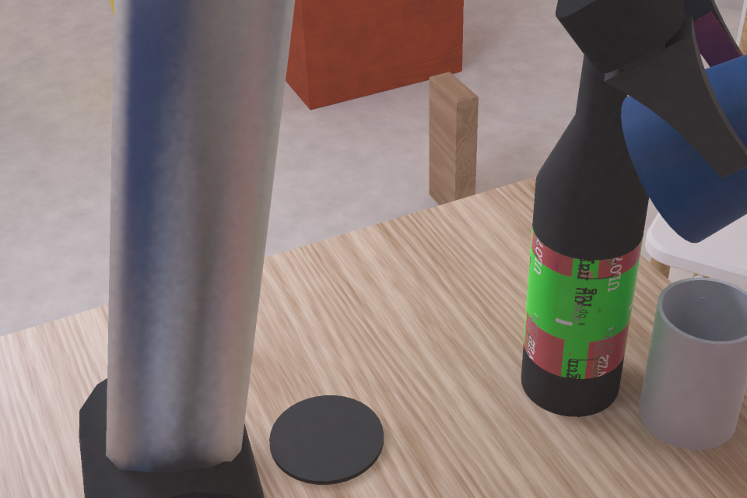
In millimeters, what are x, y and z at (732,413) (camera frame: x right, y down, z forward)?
(256, 117, 738)

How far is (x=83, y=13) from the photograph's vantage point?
3226 mm

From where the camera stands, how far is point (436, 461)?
0.751m

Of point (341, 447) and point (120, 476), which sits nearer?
point (120, 476)

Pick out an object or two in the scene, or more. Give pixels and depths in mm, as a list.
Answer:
- mug (696, 369): 706 mm

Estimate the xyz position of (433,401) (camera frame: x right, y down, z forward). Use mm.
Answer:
(46, 117, 799)

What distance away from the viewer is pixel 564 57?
2.889 meters

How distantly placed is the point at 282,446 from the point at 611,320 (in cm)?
25.5

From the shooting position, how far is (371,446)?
759mm

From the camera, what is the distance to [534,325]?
754 mm

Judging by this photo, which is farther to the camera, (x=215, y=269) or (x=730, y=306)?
(x=730, y=306)

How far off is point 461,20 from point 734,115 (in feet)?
7.709

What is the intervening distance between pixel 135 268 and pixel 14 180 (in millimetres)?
2208

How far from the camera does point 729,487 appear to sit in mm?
724

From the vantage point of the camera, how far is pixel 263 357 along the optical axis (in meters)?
0.844

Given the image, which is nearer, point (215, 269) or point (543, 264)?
point (215, 269)

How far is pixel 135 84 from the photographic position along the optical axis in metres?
0.368

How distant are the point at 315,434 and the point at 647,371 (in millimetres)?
248
